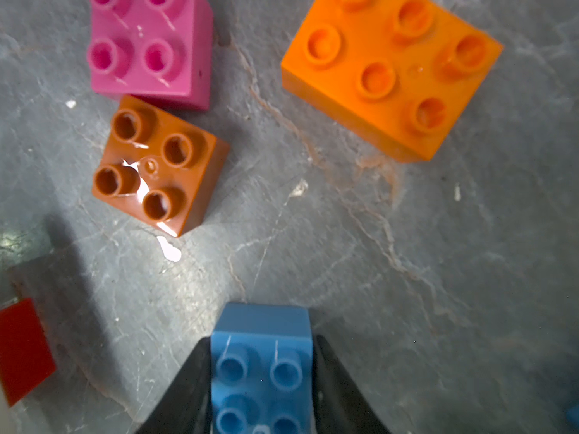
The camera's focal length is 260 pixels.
Measure the gap from the fingertips to the pink brick at pixel (150, 10).
4.3 in
Measure the gap from the fingertips to the blue brick at pixel (262, 336).
0.8 in
